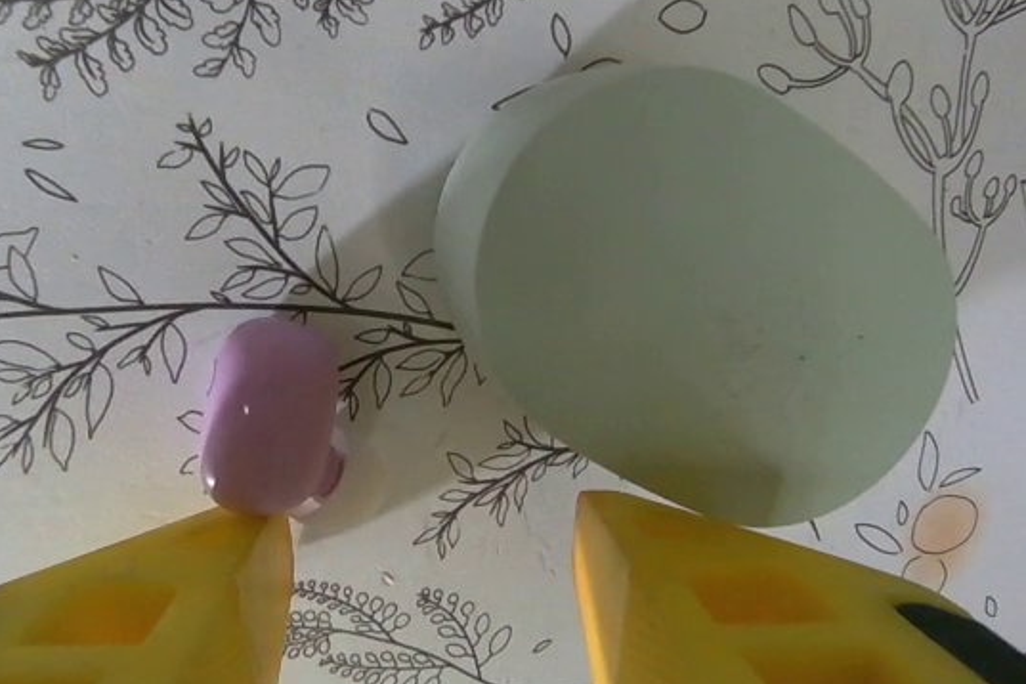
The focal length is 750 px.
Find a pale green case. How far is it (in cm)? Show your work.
Pixel: (698, 291)
Edges: (575, 450), (814, 125)
Size in pixels = √((814 − 575)² + (450 − 125)²) = 403 px
Actual size ≈ 3.9 cm
Depth = focal length × actual size / size in pixels = 750 × 3.9 / 403 = 7.3 cm
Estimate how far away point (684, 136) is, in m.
0.069
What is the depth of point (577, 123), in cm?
6.7
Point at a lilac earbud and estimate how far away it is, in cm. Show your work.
Pixel: (268, 415)
Edges: (273, 316), (273, 514)
Size in pixels = 514 − 316 = 198 px
Actual size ≈ 2.3 cm
Depth = focal length × actual size / size in pixels = 750 × 2.3 / 198 = 8.7 cm
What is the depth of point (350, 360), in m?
0.093
